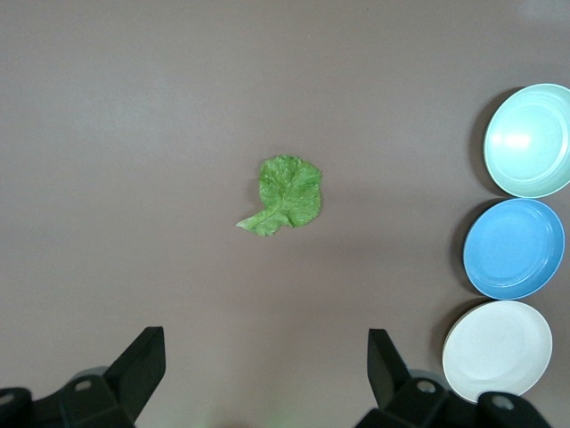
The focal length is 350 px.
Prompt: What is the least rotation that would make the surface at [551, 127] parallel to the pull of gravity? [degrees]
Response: 89

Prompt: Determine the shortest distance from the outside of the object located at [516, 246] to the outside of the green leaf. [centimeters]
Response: 28.4

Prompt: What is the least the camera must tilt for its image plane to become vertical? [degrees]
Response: 79

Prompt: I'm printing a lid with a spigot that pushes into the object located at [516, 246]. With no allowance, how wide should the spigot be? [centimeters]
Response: 17.9

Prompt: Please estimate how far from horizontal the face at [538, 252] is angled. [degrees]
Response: 3

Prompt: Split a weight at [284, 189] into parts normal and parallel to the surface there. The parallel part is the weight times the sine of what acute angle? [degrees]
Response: 3

